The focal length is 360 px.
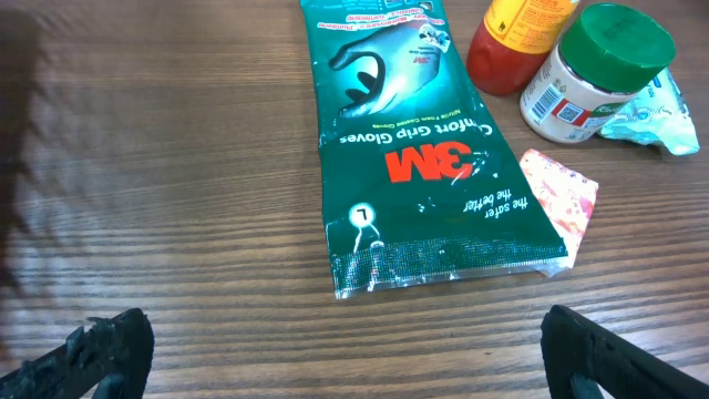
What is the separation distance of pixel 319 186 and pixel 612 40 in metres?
0.22

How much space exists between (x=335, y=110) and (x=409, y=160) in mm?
71

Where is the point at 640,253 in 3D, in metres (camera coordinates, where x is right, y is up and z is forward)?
(0.206, -0.038, 0.257)

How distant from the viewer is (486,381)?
0.20 meters

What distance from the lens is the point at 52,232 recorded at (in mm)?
219

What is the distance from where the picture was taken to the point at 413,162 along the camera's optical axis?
0.780ft

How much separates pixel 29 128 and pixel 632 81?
0.41 m

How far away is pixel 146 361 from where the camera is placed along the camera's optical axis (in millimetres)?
91

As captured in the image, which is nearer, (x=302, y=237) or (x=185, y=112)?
(x=302, y=237)

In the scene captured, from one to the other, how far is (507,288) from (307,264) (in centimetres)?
13.1

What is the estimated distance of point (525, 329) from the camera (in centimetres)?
22.2

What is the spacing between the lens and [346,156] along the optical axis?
242 mm

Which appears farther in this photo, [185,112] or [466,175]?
[185,112]

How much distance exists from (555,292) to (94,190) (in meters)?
0.31

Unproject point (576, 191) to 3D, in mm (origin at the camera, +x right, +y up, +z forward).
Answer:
(150, 6, 242)

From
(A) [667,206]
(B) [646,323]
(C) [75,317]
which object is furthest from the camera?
(A) [667,206]

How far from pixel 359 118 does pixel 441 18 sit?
5.84 inches

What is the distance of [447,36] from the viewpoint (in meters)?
0.31

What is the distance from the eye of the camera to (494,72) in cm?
29.7

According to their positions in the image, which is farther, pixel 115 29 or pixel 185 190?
pixel 115 29

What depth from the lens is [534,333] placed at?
222 millimetres

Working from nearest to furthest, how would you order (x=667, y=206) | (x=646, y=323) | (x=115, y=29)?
(x=646, y=323) → (x=667, y=206) → (x=115, y=29)

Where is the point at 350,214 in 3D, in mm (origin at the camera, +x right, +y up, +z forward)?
(-3, -8, 219)
